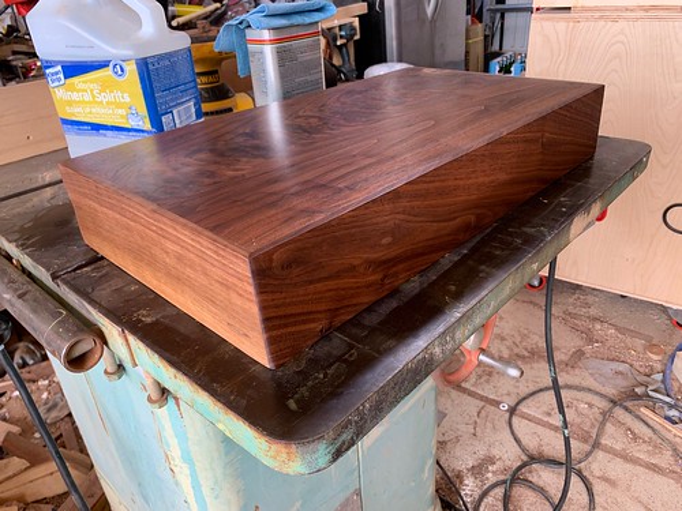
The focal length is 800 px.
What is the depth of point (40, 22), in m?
1.719
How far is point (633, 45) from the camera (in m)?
2.587
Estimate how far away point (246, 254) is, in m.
1.079
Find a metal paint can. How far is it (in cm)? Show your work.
Pixel: (285, 62)
Edge pixels: (254, 90), (319, 32)
Size in the image = √((319 - 254)² + (90 - 32)²) = 87 px
Real size ≈ 20.0 cm
Depth = focal length · real size / size in the image = 800 · 20.0 / 87 = 183.9 cm
